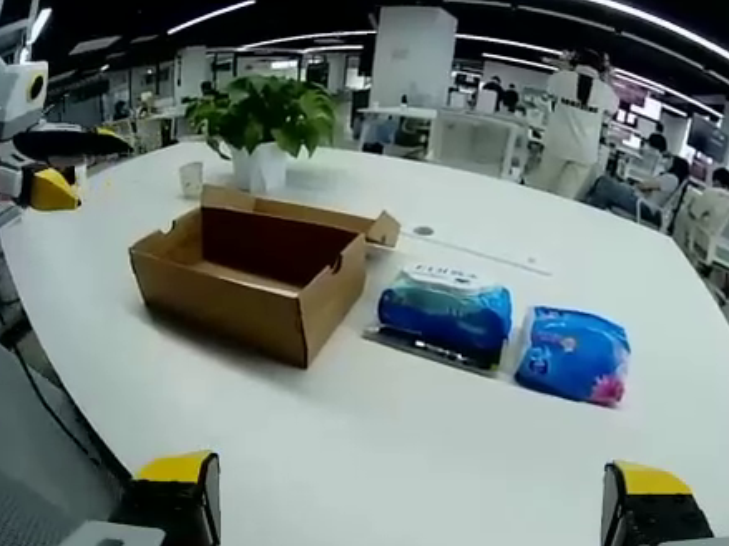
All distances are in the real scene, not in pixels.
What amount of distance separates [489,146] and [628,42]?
15.224ft

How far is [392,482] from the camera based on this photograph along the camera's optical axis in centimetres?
24.4

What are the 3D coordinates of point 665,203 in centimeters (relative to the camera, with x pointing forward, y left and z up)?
(199.2, -233.5, 62.1)

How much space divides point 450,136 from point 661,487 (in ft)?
6.906

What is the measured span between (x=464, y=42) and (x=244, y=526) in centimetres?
678.8

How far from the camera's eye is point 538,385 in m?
0.323

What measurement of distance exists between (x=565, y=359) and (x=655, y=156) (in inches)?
172.77

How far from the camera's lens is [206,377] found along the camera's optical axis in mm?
336

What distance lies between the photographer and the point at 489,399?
31.8cm

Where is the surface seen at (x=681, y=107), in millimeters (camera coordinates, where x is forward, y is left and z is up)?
(3795, -5433, 3191)

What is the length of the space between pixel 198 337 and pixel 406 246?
0.371 m

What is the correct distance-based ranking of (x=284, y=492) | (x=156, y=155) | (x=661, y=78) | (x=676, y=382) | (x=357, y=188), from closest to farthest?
1. (x=284, y=492)
2. (x=676, y=382)
3. (x=357, y=188)
4. (x=156, y=155)
5. (x=661, y=78)

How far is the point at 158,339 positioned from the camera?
0.380 meters

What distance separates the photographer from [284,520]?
21.2 centimetres

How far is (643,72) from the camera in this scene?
392.5cm

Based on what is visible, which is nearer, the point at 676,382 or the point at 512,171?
the point at 676,382

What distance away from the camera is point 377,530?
0.207m

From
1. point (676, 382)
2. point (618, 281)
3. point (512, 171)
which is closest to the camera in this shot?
point (676, 382)

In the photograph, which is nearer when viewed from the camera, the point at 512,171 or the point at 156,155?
the point at 156,155

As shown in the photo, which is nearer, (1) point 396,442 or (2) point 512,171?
(1) point 396,442

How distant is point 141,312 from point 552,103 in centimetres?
286.3

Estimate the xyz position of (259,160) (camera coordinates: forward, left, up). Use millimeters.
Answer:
(797, 257, 274)

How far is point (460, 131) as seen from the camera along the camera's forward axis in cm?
186.9
